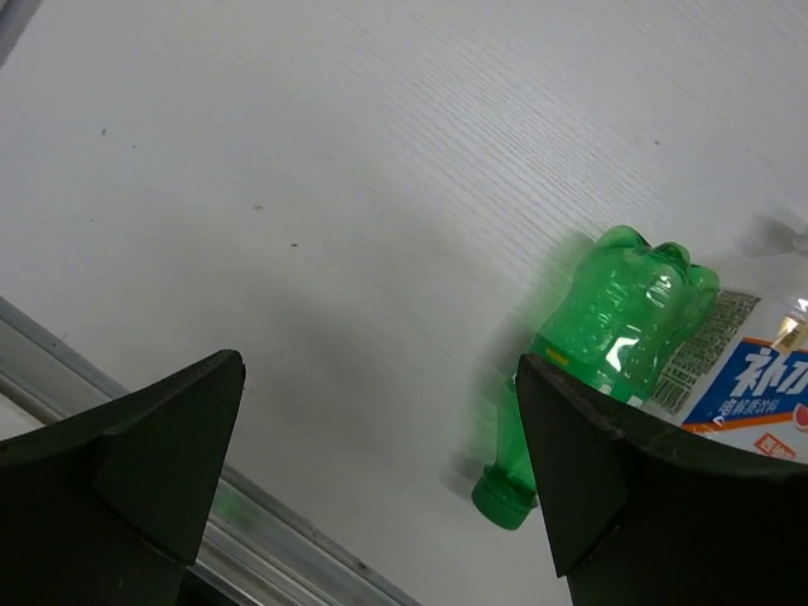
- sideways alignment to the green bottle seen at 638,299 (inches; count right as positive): 5
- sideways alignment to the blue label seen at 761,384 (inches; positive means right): 7
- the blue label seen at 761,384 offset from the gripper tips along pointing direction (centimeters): 3
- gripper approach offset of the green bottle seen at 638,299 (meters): 0.06
